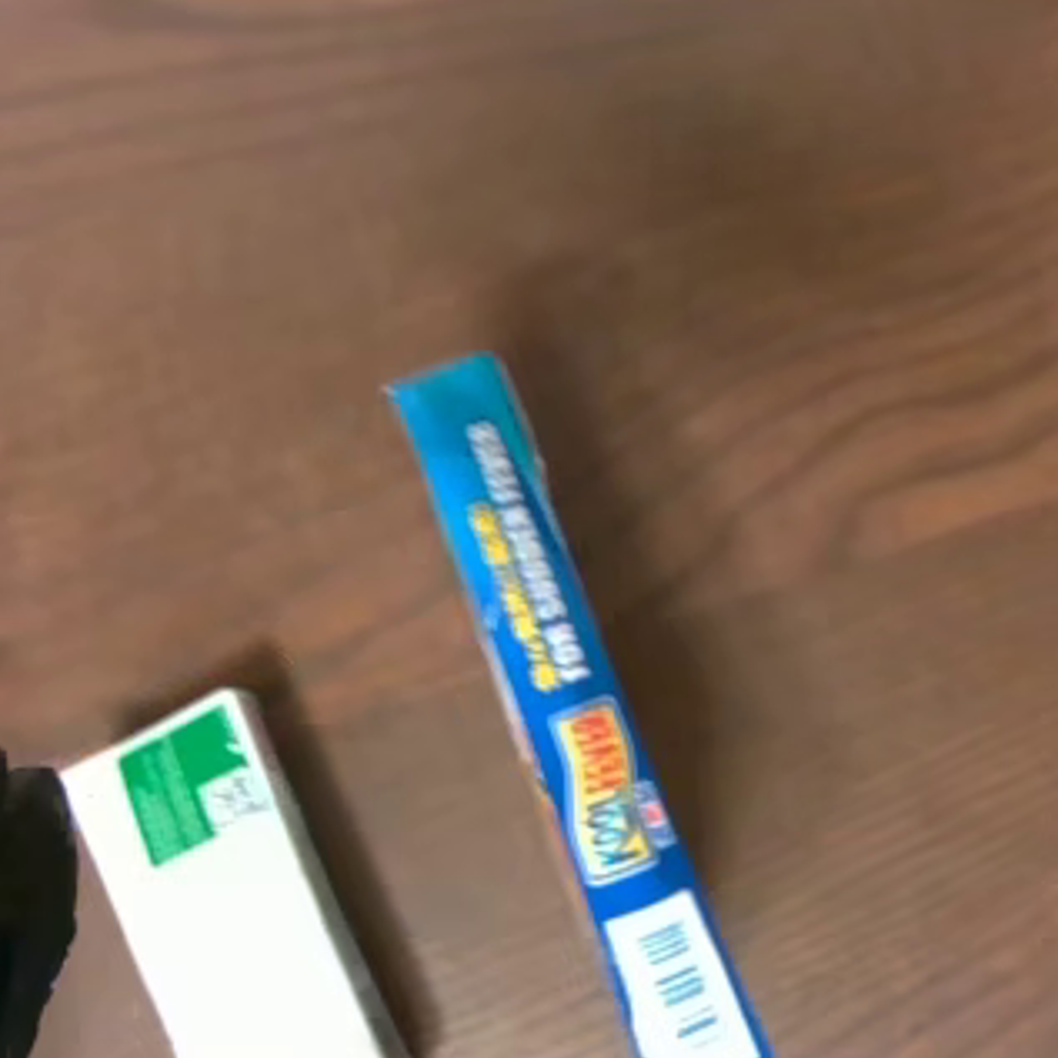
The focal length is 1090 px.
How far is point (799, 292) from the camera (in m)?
0.354
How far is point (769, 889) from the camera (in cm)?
31.0
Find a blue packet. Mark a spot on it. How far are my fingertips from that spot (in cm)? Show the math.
Where the fingertips would meet: pixel (602, 864), depth ~ 9.5 cm
Blue packet: pixel (685, 999), depth ~ 20.9 cm
Ahead = object depth - fingertip depth = 20.9 - 9.5 = 11.4 cm
Right of the fingertips ~ 1.6 cm
Down from the fingertips ~ 6.9 cm
Total distance = sqrt(ahead**2 + right**2 + down**2) = sqrt(11.4**2 + 1.6**2 + 6.9**2) = 13.4 cm
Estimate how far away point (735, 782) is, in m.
0.318
